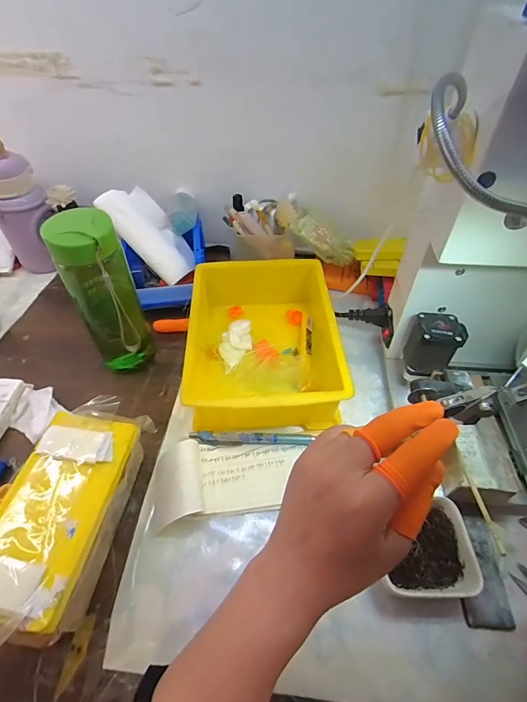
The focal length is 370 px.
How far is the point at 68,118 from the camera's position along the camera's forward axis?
0.655m

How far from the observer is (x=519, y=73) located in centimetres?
22.0

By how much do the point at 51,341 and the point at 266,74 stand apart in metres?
0.521

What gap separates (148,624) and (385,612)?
0.199 meters

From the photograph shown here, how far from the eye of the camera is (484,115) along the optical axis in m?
0.258

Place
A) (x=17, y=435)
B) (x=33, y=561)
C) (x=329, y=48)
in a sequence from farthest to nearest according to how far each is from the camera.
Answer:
(x=329, y=48), (x=17, y=435), (x=33, y=561)

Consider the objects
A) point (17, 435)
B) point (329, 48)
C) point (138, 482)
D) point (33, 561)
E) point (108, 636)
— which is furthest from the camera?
point (329, 48)

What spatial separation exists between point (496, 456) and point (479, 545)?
8.3 cm

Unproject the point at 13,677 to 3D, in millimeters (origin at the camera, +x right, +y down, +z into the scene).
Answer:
(-195, 255, 285)

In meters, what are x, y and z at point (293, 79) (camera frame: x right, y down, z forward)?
(0.045, -0.402, 0.542)

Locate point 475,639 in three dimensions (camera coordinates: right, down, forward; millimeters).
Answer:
(170, 232, 294)

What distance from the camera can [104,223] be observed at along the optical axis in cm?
36.8

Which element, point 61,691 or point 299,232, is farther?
point 299,232

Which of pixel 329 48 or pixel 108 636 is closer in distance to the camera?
pixel 108 636

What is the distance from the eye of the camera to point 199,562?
1.105 ft

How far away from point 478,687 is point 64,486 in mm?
354

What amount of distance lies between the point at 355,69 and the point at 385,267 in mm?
254

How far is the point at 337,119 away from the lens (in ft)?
1.641

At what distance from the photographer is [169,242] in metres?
0.553

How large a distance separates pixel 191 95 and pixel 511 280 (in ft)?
1.986

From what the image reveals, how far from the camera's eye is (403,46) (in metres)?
0.426

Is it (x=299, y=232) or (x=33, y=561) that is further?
(x=299, y=232)

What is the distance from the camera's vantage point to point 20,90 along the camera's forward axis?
60.2cm
